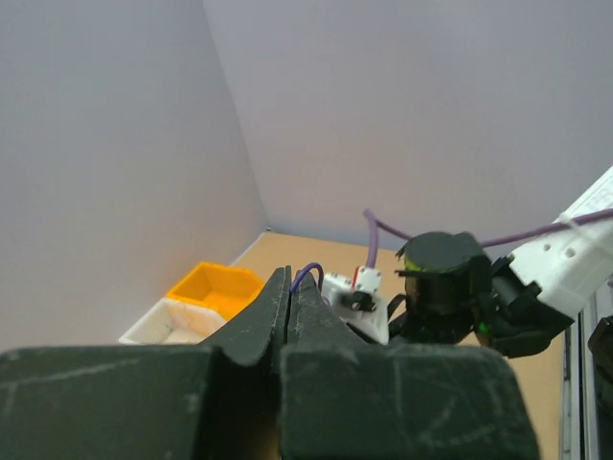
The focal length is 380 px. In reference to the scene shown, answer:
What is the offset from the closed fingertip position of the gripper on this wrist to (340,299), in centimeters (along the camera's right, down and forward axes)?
(3.0, 3.4, 14.6)

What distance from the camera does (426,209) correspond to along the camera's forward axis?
2.635 feet

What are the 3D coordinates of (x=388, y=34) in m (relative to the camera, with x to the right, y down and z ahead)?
(0.138, -0.350, 0.649)

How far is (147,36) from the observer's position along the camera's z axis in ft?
2.210

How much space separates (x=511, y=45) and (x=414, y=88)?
0.164 meters

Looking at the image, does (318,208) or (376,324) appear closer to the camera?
(376,324)

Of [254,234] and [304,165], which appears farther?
[254,234]

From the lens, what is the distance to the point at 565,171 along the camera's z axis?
635 millimetres

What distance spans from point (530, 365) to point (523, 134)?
0.379 m

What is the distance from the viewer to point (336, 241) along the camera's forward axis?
3.218ft

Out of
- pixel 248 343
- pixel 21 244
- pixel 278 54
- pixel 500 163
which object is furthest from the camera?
pixel 278 54

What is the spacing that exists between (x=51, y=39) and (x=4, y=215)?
26.5 cm

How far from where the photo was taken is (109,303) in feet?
2.238

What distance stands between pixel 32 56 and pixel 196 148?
0.325 metres

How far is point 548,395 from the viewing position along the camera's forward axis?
1.727 ft

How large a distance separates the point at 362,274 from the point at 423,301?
69 millimetres

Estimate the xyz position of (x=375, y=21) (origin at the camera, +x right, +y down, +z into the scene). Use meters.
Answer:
(0.116, -0.371, 0.646)

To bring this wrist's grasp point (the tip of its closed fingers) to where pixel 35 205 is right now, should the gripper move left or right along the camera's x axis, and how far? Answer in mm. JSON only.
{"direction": "left", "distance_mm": 405}

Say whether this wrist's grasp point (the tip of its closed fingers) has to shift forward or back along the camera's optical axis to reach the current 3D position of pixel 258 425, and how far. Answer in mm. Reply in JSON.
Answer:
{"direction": "back", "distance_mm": 88}

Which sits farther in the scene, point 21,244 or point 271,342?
point 21,244

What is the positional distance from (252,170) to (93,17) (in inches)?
18.54

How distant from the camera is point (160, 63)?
0.704 m

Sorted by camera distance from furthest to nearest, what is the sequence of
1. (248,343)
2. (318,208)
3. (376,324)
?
(318,208) → (376,324) → (248,343)

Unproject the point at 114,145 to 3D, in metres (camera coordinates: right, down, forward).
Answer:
(-0.339, -0.157, 0.648)

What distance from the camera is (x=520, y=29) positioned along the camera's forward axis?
558 millimetres

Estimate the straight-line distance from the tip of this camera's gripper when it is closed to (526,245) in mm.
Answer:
293

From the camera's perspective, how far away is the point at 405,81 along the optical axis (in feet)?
2.228
